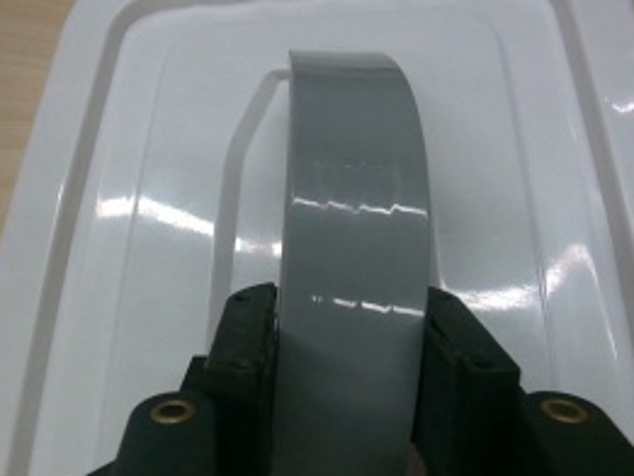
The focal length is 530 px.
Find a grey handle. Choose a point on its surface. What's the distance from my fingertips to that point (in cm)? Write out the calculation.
Where the fingertips would meet: pixel (334, 321), depth ≈ 11.2 cm
Grey handle: pixel (355, 256), depth ≈ 8.4 cm
Ahead = object depth - fingertip depth = 8.4 - 11.2 = -2.8 cm
Right of the fingertips ≈ 0.1 cm
Down from the fingertips ≈ -1.2 cm
Distance = sqrt(ahead^2 + right^2 + down^2) = sqrt((-2.8)^2 + 0.1^2 + (-1.2)^2) = 3.0 cm
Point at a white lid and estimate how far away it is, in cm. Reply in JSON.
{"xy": [615, 244], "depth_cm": 13.2}
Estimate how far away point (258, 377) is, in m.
0.072
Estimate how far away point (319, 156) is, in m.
0.090
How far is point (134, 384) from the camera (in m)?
0.133
